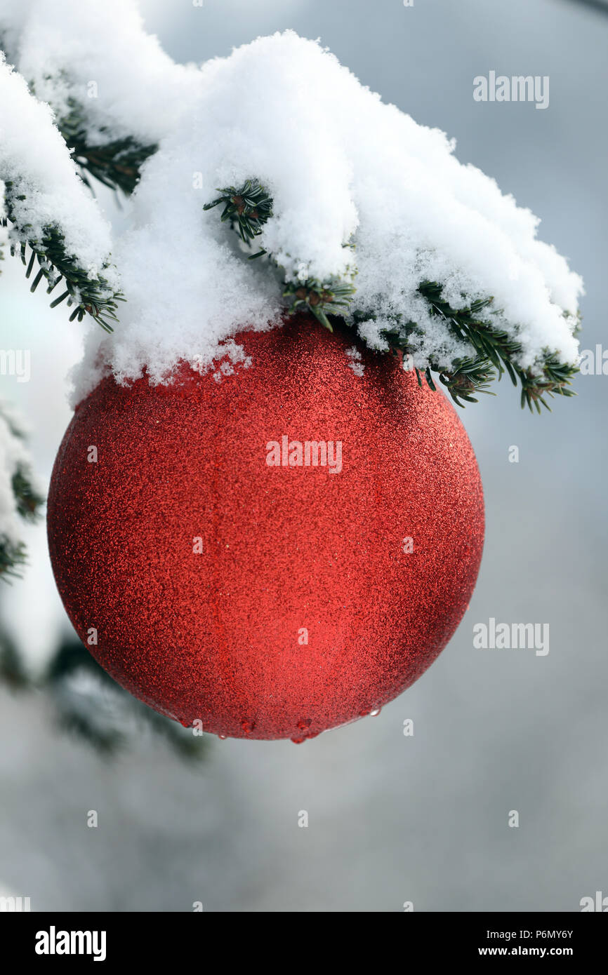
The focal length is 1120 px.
### Looking at the glittery red bauble, how wide is it? Roughly is fine. Write numbers in words.
Eighty millimetres

